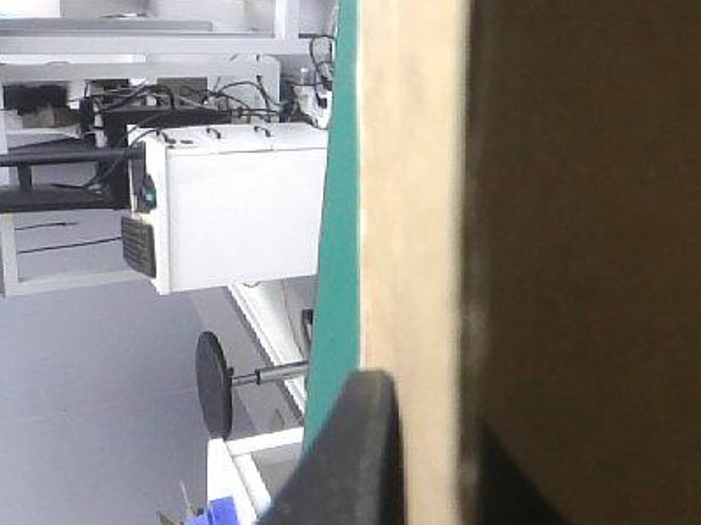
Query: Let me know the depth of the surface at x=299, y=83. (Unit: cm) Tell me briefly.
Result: Somewhere near 309cm.
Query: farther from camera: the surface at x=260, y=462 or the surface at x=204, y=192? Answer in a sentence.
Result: The surface at x=204, y=192 is further away.
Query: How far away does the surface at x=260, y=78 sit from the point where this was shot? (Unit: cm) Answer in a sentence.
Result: It's roughly 308cm from the lens.
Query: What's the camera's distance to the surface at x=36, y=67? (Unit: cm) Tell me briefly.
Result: 293cm, roughly.
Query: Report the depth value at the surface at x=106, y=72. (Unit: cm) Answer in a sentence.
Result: I'd estimate 297cm.
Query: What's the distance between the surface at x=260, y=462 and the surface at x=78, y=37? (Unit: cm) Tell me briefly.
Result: Around 155cm, point to point.
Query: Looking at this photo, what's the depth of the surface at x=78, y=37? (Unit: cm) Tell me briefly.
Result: About 296cm from the camera.
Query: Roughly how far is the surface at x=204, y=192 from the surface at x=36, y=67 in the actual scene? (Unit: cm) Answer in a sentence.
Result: The distance is about 70cm.
